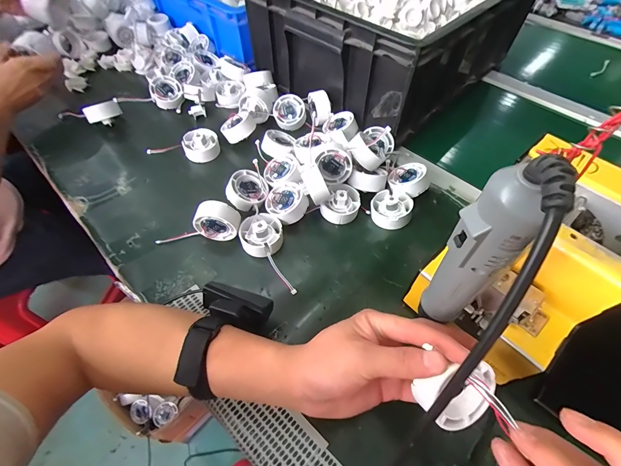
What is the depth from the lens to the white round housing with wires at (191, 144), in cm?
50.2
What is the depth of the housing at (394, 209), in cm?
42.3
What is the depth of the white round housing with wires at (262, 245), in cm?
38.7
